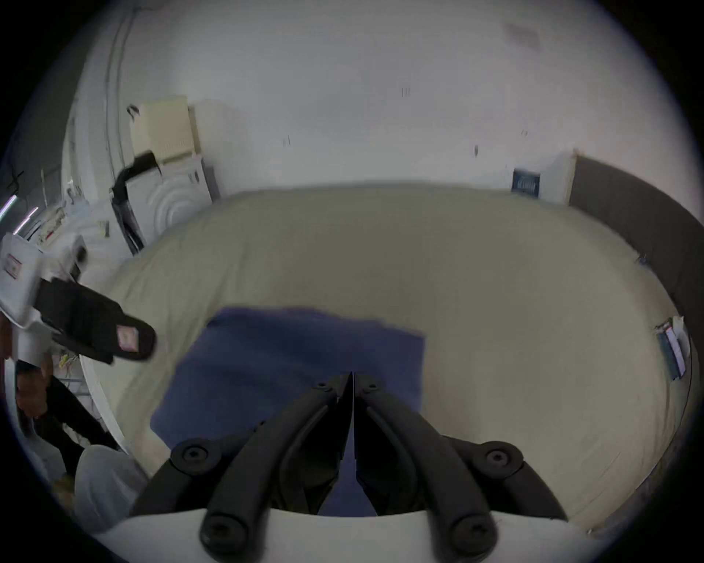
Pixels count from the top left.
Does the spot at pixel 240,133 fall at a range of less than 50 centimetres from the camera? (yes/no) no
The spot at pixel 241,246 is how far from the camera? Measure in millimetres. The camera is 322 millimetres from the spot at pixel 241,246.
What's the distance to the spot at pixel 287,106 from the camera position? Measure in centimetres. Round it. Approximately 78 centimetres.
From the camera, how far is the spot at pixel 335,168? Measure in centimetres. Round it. The depth is 72 centimetres.
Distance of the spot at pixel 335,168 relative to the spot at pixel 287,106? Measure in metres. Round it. Looks like 0.53 metres.
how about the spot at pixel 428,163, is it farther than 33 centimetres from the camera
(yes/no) yes
